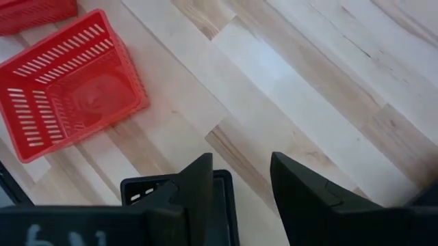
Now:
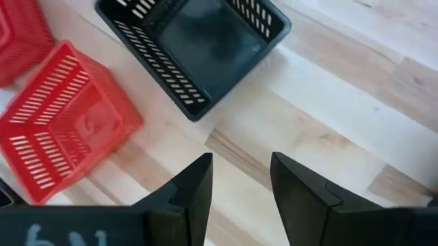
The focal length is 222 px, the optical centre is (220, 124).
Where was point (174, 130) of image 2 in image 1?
[178, 119]
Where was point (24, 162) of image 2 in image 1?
[18, 116]
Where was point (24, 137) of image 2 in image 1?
[23, 91]
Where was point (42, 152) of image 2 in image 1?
[36, 110]
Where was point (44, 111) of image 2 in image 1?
[50, 70]
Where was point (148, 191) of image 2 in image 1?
[138, 173]
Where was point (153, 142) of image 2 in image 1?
[155, 126]
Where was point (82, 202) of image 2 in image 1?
[64, 170]
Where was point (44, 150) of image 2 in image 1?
[39, 109]
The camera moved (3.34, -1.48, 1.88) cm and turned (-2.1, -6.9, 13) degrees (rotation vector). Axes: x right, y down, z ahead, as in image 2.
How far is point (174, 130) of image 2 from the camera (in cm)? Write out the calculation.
Match in image 1: (178, 119)
Lens distortion: small
Corrected for the turn = (178, 119) rotated by (2.1, 6.9, -13) degrees = (204, 117)
Disparity in x = 204 - 174 = 30 px
Pixels from centre = 204 - 220 = -16 px
Depth = (focal length × move right - pixels from centre × move ahead) / disparity = (222 × 3.34 - (-16) × 1.88) / 30 = (741.48 - (-30.08)) / 30 = 771.56 / 30 = 25.7 cm
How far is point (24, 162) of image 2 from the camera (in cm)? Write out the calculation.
Match in image 1: (18, 116)
Lens distortion: small
Corrected for the turn = (18, 116) rotated by (2.1, 6.9, -13) degrees = (64, 148)
Disparity in x = 64 - 24 = 40 px
Pixels from centre = 64 - 220 = -156 px
Depth = (focal length × move right - pixels from centre × move ahead) / disparity = (222 × 3.34 - (-156) × 1.88) / 40 = (741.48 - (-293.28)) / 40 = 1034.76 / 40 = 25.9 cm
